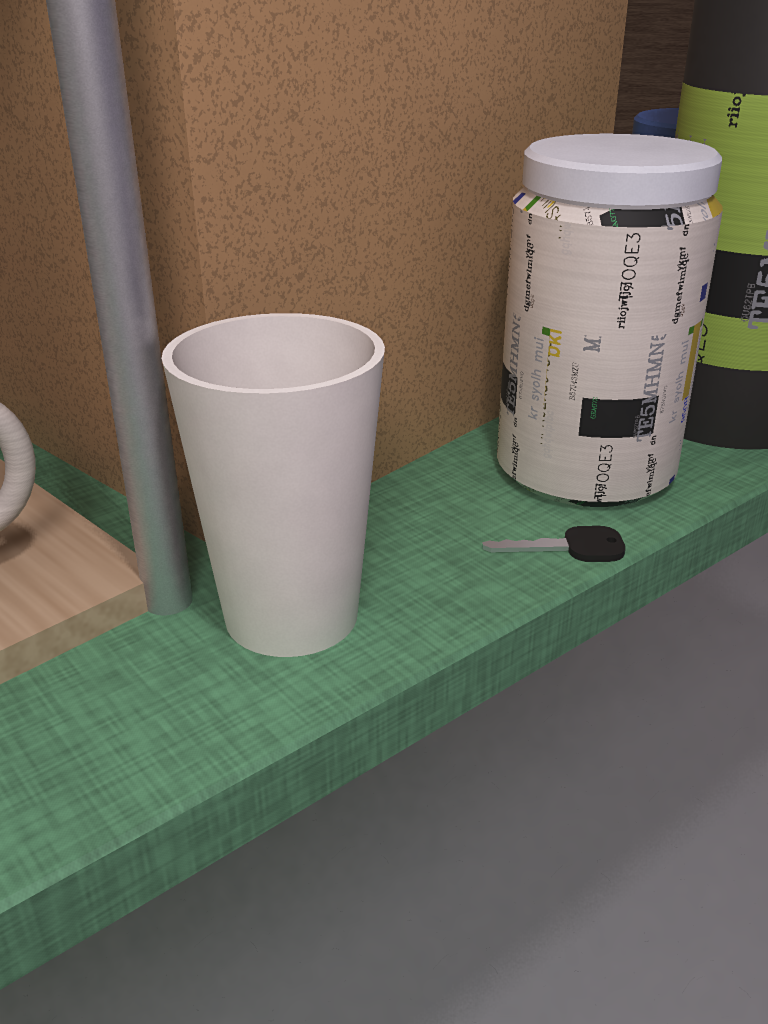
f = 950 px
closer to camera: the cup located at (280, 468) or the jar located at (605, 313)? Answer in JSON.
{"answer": "cup"}
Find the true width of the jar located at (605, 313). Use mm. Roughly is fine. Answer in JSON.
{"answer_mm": 77}
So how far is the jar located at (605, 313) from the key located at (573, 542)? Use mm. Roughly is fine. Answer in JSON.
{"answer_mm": 89}
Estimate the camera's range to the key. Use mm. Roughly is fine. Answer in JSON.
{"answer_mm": 377}
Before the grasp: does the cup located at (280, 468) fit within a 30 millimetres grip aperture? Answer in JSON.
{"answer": false}
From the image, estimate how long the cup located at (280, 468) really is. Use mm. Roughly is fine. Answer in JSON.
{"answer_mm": 113}
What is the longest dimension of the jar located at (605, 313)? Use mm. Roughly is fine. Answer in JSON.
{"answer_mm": 152}
